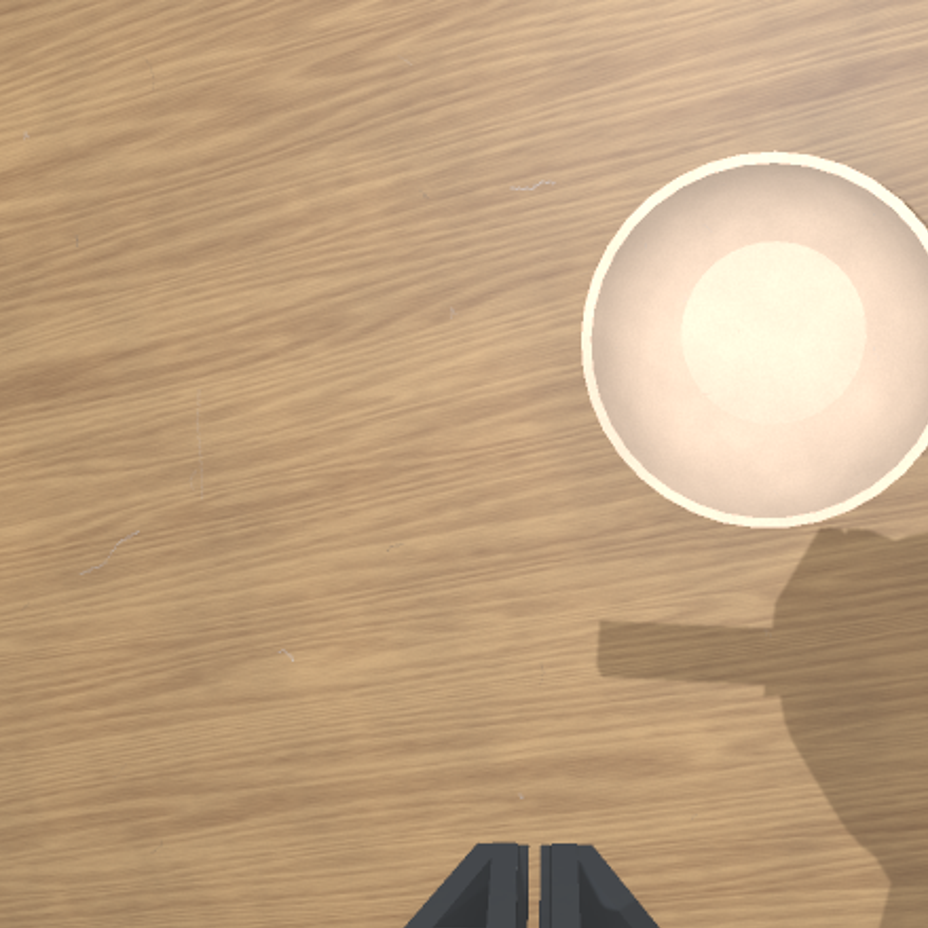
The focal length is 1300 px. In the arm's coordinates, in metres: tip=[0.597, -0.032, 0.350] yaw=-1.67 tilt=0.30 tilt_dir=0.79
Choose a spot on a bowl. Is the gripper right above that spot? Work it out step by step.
Bowl: at (772, 339)
Spot straight below the gripper: (777, 368)
Offset right in the image ≈ -0.003 m
Offset up in the image ≈ 0.010 m
Image right, in the arm's axes = (cos(yaw), sin(yaw)) = (cos(-1.67), sin(-1.67)) = (-0.099, -0.995)
Image up, in the arm's axes = (-sin(yaw), cos(yaw)) = (0.995, -0.099)
Move = offset right × image right + offset up × image up = -0.003 × (-0.099, -0.995) + 0.010 × (0.995, -0.099) = (0.010, 0.002) m
Goal = tip + move = (0.597, -0.032) + (0.010, 0.002) = (0.607, -0.030) m
Distance to move = √(0.010² + 0.002²) = 0.010 m
Lined up (within 0.02 m)? 0.010 < 0.02, so yes
